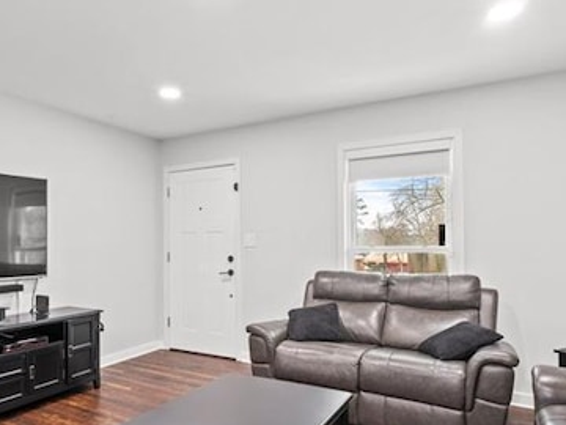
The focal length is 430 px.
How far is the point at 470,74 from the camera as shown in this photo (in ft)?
11.6

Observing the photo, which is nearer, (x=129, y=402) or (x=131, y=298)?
(x=129, y=402)

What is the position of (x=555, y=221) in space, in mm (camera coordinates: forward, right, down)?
(3475, 2032, 80)

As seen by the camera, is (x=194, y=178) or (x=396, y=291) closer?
(x=396, y=291)

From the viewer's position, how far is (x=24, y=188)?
349 cm

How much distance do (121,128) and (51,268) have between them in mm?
1741

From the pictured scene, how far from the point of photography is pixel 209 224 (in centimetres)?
488

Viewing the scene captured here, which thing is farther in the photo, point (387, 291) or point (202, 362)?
point (202, 362)

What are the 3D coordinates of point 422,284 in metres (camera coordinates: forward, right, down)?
(3.47, 1.07, 0.57)

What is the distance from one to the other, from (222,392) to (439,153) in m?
2.81

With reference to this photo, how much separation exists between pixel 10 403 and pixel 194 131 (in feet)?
10.6

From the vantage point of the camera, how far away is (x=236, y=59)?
3046 mm

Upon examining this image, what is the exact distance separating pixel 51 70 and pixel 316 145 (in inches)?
96.8

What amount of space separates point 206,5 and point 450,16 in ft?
4.53

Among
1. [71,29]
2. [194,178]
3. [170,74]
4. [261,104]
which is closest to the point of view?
[71,29]

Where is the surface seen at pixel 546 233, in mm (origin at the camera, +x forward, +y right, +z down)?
(3495, 1980, 177)

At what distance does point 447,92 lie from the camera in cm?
387

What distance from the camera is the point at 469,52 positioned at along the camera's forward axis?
3.12 meters

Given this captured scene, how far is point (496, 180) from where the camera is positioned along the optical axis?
145 inches

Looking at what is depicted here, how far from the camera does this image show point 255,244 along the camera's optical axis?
4612mm

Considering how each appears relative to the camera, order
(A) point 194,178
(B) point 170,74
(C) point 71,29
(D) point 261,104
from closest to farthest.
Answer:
(C) point 71,29, (B) point 170,74, (D) point 261,104, (A) point 194,178

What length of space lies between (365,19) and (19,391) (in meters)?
3.46

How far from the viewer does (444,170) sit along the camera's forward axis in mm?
3900
